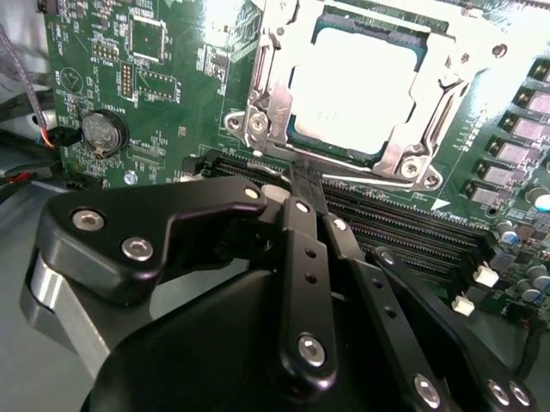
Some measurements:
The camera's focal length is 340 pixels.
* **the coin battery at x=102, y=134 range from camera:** 6.7 in
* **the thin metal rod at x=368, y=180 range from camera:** 6.2 in
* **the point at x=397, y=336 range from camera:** 3.1 in
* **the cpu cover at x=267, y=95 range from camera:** 5.7 in
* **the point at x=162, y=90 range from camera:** 6.3 in
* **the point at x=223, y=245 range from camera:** 4.4 in
